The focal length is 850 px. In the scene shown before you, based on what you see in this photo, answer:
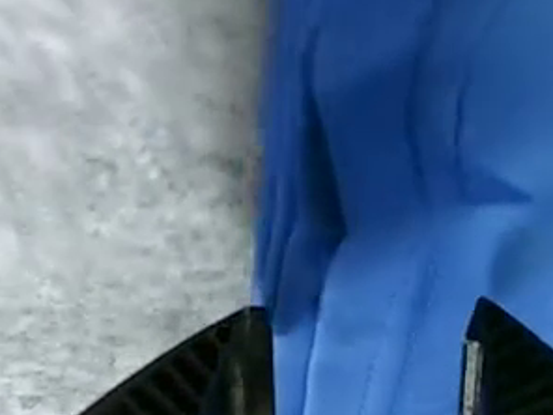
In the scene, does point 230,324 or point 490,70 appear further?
point 230,324

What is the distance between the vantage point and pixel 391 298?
129mm

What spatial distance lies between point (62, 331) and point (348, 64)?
6.8 centimetres

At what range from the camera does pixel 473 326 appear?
0.122 metres

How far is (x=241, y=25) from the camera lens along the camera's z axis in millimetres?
98

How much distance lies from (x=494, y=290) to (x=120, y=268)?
57 mm

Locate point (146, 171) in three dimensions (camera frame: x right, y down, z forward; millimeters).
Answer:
(-17, -5, 114)

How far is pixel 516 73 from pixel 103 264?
0.065m

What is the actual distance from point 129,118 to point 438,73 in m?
0.038

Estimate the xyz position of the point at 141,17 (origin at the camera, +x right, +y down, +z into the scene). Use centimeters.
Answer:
(-1.5, -2.1, 9.6)

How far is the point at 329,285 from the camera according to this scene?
0.414 ft

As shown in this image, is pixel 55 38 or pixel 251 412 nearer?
pixel 55 38

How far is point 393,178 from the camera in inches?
4.43

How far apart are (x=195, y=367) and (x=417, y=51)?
0.170 ft

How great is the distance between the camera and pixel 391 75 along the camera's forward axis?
102 mm

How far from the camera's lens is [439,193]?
11.4 cm

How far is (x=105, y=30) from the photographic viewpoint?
0.096m

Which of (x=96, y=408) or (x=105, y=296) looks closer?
(x=96, y=408)

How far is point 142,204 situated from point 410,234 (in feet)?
0.124

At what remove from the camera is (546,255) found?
12.6 cm

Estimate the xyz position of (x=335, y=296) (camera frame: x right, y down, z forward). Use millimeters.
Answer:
(9, 13, 128)
